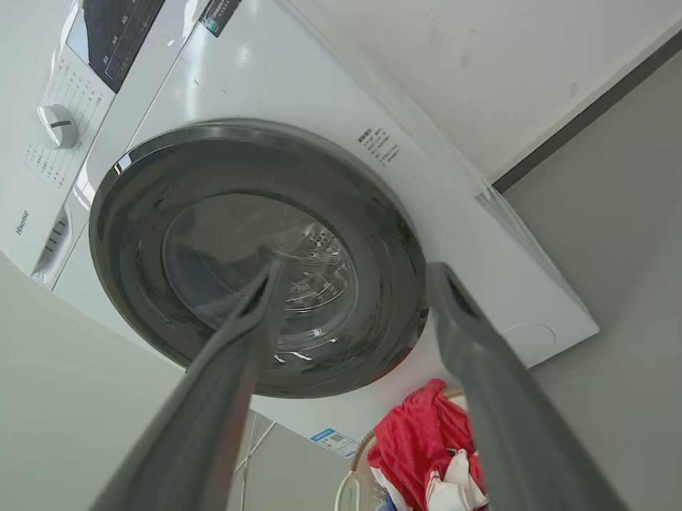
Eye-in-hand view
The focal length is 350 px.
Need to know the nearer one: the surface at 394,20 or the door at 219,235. Between the surface at 394,20 and the door at 219,235, the one that comes first in depth is the door at 219,235.
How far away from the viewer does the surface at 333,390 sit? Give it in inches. Seen from the camera, the surface at 333,390 lies at a depth of 23.9 in.
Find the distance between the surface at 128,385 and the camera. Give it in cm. The distance from the camera to the surface at 128,385 is 125.9 cm.
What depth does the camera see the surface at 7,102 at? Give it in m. The surface at 7,102 appears at a camera distance of 1.036 m.
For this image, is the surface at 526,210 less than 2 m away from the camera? yes
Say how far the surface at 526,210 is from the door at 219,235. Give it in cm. The vector from the surface at 526,210 to the door at 219,235 has a length of 77.2 cm.
